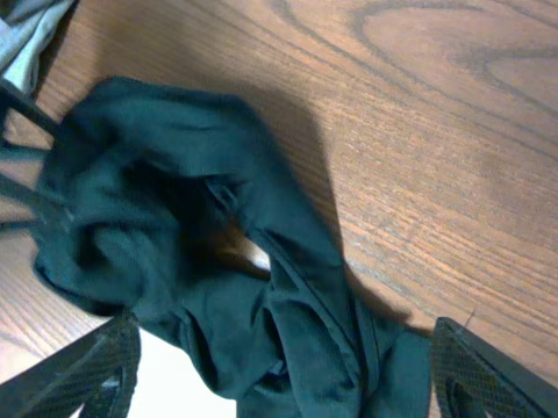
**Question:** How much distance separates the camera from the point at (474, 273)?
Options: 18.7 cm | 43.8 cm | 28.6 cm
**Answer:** 28.6 cm

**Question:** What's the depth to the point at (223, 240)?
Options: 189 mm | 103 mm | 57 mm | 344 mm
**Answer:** 344 mm

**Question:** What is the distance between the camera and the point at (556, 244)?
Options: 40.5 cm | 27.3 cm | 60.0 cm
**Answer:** 27.3 cm

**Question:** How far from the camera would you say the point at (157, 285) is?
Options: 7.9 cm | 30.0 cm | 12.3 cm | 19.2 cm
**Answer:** 30.0 cm

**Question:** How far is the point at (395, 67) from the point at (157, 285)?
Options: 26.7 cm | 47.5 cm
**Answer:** 26.7 cm

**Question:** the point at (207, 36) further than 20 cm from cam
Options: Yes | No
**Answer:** Yes

